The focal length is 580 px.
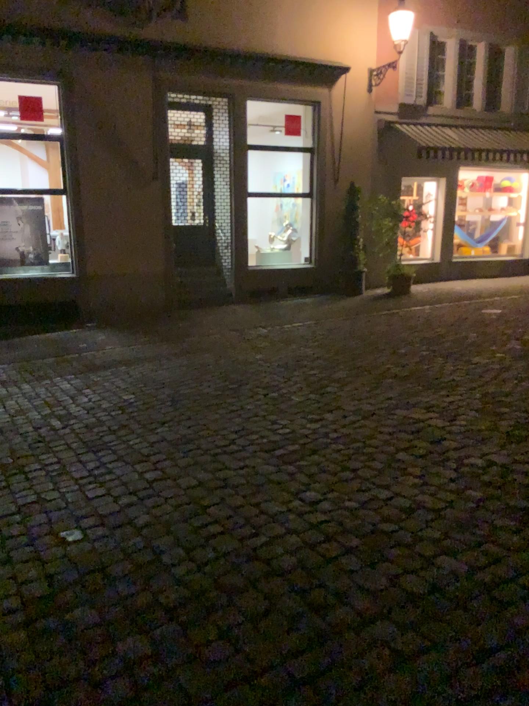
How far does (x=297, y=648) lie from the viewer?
83.5 inches

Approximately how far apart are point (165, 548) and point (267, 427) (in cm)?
180

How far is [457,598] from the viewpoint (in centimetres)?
235

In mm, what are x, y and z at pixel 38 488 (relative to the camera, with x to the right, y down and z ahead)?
(-1409, 895, 3654)

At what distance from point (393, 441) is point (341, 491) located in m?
0.88

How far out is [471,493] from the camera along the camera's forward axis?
10.6 ft

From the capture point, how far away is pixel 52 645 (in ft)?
7.36

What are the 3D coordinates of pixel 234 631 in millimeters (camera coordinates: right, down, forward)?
(-112, 1097, 2236)

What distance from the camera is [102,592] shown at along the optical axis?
256cm

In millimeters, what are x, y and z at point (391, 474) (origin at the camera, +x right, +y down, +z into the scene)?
(783, 790, 3572)

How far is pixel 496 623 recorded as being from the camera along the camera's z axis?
2184mm

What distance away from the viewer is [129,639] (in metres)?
2.24

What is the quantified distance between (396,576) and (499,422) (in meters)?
2.21

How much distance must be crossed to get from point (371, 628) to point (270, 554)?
2.23 ft

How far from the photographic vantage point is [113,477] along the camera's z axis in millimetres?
3760

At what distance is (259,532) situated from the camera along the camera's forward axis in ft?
9.75

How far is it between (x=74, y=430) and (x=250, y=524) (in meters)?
2.22
